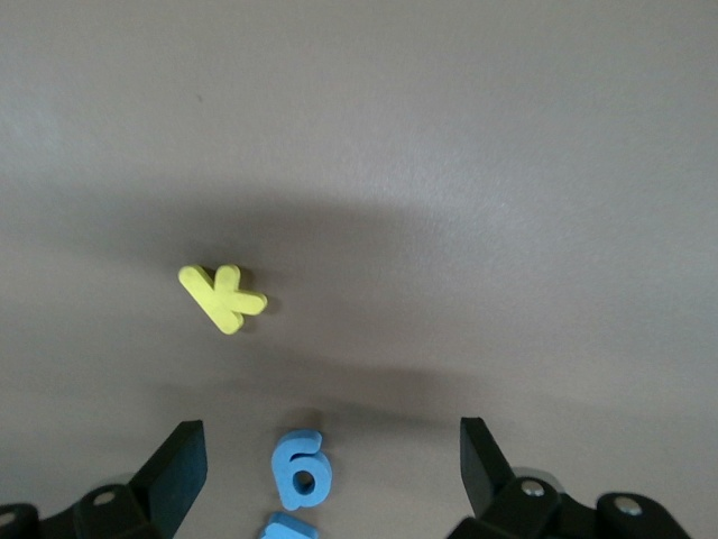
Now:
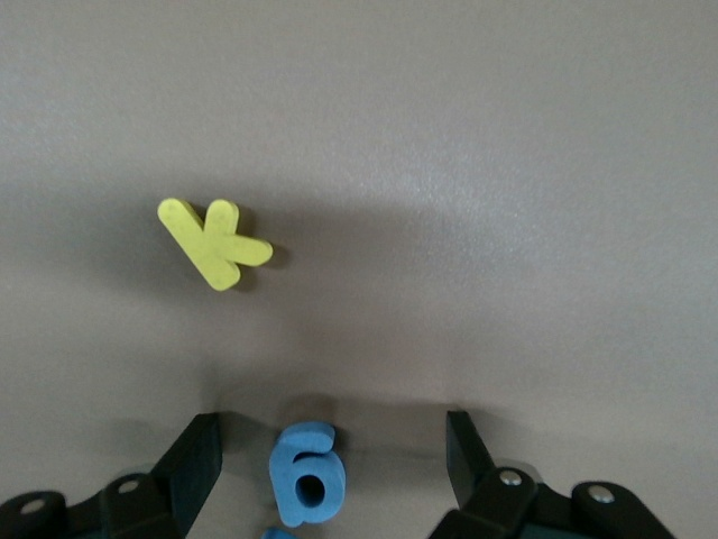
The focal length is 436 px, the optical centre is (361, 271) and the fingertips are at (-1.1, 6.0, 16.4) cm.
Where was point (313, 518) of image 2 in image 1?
[307, 503]
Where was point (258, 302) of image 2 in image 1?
[259, 339]
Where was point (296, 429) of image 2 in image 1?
[291, 436]
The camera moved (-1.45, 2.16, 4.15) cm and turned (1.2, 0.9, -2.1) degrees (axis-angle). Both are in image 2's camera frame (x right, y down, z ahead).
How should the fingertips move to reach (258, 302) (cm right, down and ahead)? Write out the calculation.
Match in image 1: (259, 339)
Lens distortion: small
Corrected for the turn = (259, 339) rotated by (-1.2, -0.9, 2.1) degrees = (249, 345)
Shift in y = 345 - 302 = 43 px
Pixels from centre = 345 - 271 = 74 px
Depth = (focal length · move down - pixels from centre · move ahead) / shift = (436 · 2.16 - 74 · 4.15) / 43 = (941.76 - 307.1) / 43 = 634.66 / 43 = 14.8 cm
Right of the camera = (x - centre x) · depth / focal length = (258 - 361) · 14.8 / 436 = -3.5 cm
Down from the camera = (y - centre y) · depth / focal length = (302 - 271) · 14.8 / 436 = 1.1 cm
Offset = (right, down, depth) - fingertips = (-3.5, 1.1, 14.8) - (-1.1, 6.0, 16.4) = (-2.4, -4.9, -1.6) cm
Would the fingertips close on that exact spot? no
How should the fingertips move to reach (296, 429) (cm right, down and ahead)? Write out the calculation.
Match in image 1: (291, 436)
Lens distortion: small
Corrected for the turn = (291, 436) rotated by (-1.2, -0.9, 2.1) degrees = (277, 444)
Shift in x = 277 - 296 = -19 px
Pixels from centre = 277 - 361 = -84 px
Depth = (focal length · move right - pixels from centre · move ahead) / shift = (436 · (-1.45) - (-84) · 4.15) / (-19) = (-632.2 - (-348.6)) / (-19) = -283.6 / (-19) = 14.9 cm
Right of the camera = (x - centre x) · depth / focal length = (296 - 361) · 14.9 / 436 = -2.2 cm
Down from the camera = (y - centre y) · depth / focal length = (429 - 271) · 14.9 / 436 = 5.4 cm
Offset = (right, down, depth) - fingertips = (-2.2, 5.4, 14.9) - (-1.1, 6.0, 16.4) = (-1.1, -0.6, -1.5) cm
Would the fingertips close on that exact spot? yes
